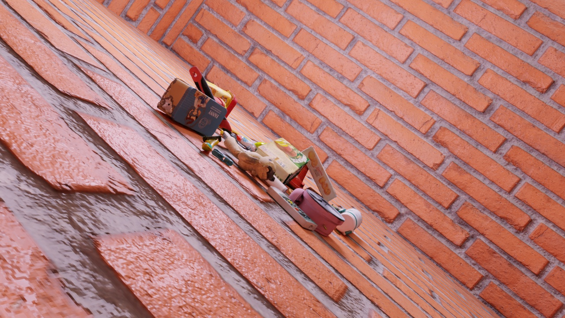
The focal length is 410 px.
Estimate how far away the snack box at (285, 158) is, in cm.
114.1
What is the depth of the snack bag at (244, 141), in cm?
133.8
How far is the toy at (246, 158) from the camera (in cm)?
96.5
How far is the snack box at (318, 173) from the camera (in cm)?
134.7
